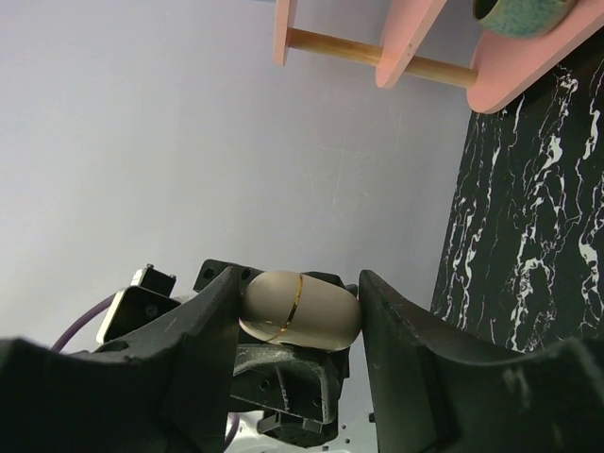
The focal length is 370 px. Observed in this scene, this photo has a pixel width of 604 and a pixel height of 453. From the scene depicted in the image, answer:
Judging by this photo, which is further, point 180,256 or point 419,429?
point 180,256

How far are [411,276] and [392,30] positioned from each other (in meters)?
0.441

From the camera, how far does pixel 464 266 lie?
0.602 meters

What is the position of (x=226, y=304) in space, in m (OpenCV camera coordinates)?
(-0.023, 0.022, 0.110)

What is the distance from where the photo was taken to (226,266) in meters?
0.231

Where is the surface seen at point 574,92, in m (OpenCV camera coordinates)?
(0.314, -0.161, 0.428)

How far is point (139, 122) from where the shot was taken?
681 millimetres

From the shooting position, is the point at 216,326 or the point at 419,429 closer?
the point at 419,429

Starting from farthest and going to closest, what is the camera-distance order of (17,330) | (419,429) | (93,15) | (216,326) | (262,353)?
(17,330) → (93,15) → (262,353) → (216,326) → (419,429)

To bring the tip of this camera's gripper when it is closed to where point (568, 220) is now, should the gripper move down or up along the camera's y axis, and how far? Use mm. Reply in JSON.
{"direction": "up", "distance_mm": 31}

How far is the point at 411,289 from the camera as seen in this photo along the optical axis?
740mm

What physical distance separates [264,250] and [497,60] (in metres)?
0.502

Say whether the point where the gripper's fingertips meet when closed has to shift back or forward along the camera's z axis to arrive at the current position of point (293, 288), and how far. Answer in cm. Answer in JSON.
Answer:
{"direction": "back", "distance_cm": 2.6}

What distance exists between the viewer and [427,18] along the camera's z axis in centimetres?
41.4

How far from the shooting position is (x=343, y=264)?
2.393 ft

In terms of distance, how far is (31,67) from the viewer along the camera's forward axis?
0.660 m

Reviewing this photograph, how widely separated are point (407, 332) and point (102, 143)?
743 mm

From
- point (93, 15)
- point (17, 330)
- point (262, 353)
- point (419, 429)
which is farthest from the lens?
point (17, 330)

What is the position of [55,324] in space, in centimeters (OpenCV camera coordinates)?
(-48.7, 18.2, 71.1)

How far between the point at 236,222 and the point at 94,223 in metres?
0.267

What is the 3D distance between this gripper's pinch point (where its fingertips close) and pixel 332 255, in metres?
0.581

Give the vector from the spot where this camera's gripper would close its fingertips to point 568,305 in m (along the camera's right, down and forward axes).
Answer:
(0.277, 0.059, 0.234)

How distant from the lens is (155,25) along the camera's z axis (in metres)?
0.665

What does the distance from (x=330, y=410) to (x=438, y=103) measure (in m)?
0.674

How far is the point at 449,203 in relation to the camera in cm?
69.4

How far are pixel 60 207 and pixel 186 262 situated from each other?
25.5 cm
